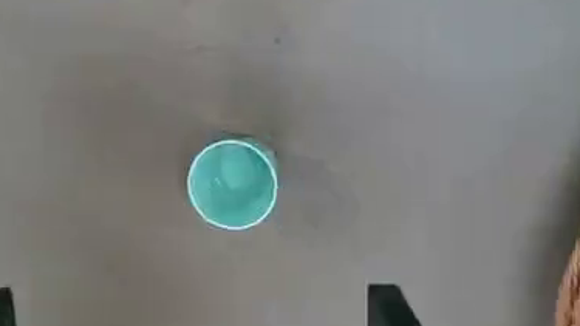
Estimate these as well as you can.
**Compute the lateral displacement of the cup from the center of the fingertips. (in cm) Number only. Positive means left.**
-0.9

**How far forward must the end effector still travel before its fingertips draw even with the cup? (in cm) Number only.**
41.0

